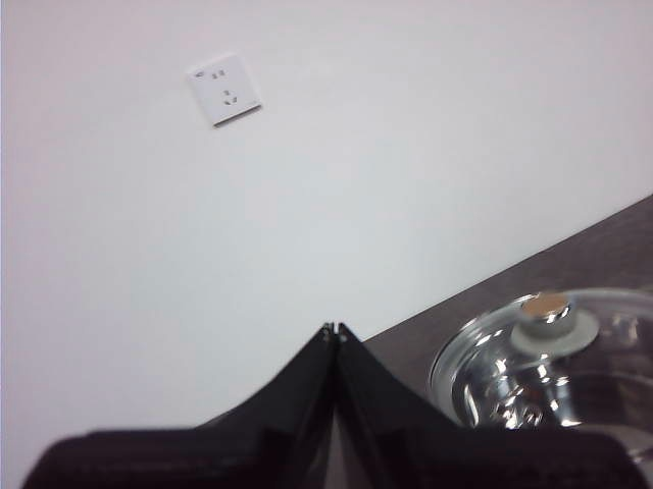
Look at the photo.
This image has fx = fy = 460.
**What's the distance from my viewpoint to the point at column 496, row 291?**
32.9 in

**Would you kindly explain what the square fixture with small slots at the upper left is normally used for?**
It is used to supply electricity to appliances that are plugged into it.

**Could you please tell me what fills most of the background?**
A plain white wall

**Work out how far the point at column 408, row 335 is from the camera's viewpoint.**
32.4 in

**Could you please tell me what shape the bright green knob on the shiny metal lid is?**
The knob isn't green; it's round and silvery with a tan top.

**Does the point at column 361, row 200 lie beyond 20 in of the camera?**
Yes

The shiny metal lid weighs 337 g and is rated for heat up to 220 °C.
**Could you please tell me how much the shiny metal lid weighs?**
337 g

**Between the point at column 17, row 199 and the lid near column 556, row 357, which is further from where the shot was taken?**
The point at column 17, row 199

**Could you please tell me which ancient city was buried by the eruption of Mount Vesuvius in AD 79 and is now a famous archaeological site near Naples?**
The city was Pompeii, although nearby Herculaneum was buried as well.

